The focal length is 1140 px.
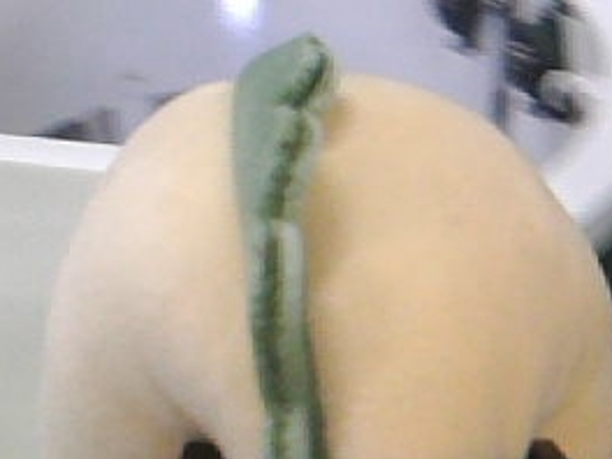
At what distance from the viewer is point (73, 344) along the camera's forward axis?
0.13 m

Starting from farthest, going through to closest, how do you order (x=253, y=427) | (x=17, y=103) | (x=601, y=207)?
(x=17, y=103) > (x=601, y=207) > (x=253, y=427)

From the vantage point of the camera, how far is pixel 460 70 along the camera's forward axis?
86.2 centimetres

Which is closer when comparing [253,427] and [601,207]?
[253,427]

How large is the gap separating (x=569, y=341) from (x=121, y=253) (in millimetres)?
47

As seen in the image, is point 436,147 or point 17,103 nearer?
point 436,147

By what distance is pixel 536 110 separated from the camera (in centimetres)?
76.6

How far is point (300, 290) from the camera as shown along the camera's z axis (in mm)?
102

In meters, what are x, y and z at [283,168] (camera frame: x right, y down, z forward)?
(-0.002, -0.006, 0.107)

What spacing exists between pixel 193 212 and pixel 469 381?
3.2 centimetres

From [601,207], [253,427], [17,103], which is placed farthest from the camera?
[17,103]

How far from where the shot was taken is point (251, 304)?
103 millimetres

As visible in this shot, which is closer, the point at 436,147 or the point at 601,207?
the point at 436,147

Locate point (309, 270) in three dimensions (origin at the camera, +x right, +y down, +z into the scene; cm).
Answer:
(0.0, 0.4, 10.6)

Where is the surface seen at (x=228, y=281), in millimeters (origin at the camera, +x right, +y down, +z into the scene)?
(-7, 5, 108)

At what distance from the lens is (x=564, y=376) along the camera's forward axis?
12.0cm

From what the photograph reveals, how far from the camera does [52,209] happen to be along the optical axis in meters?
0.35

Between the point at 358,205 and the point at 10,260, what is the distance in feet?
0.89

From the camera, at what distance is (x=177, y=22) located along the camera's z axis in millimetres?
989

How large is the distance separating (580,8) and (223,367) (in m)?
0.69

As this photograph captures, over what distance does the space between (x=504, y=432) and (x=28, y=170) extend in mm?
264

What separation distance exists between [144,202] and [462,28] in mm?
781

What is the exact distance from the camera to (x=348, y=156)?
115mm
